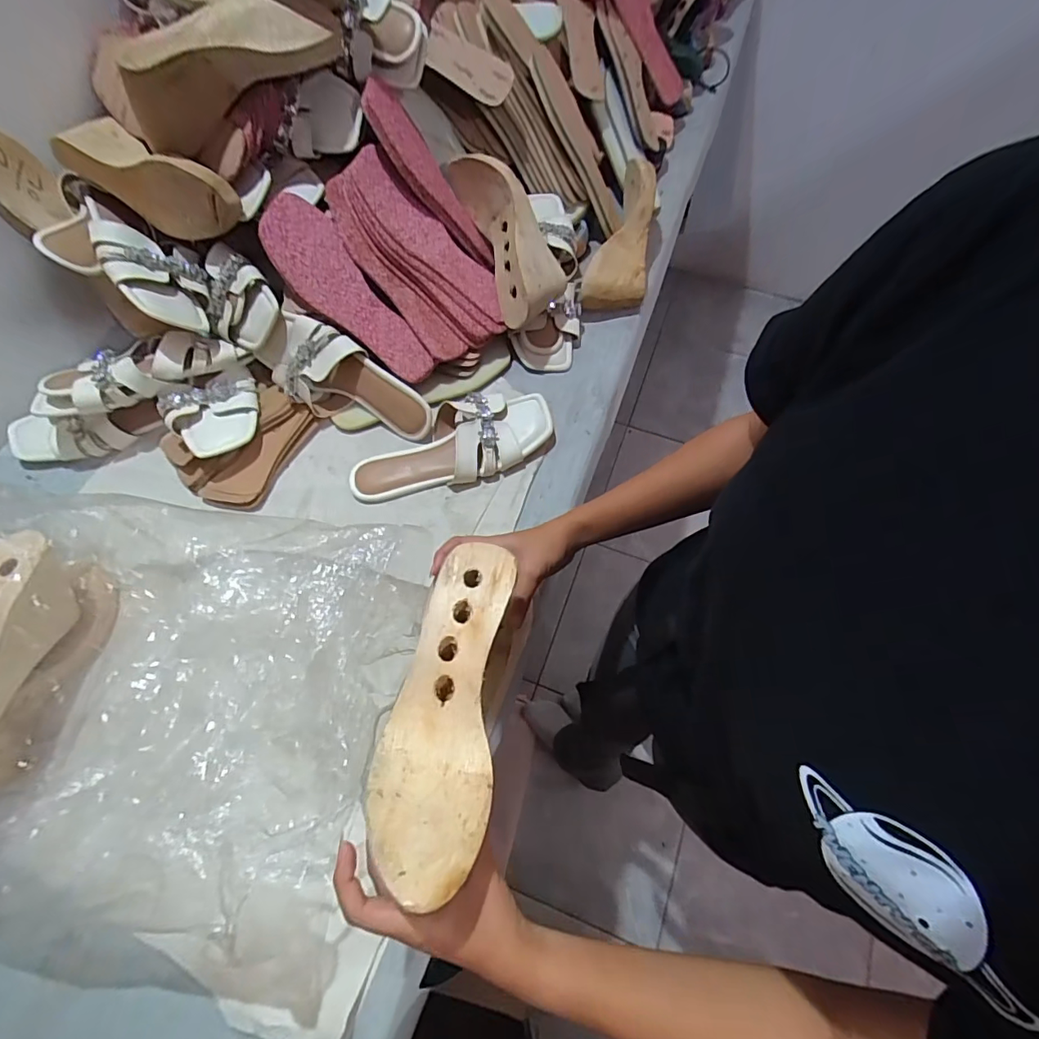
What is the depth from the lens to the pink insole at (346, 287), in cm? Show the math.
Edge pixels: (275, 197), (411, 385)
True size parallel to the image plane ≈ 27.5 cm
Apparent size = √((411 - 275)² + (385 - 197)²) = 232 px
Focal length ≈ 500 px
Depth = focal length × true size / apparent size = 500 × 27.5 / 232 = 59.3 cm
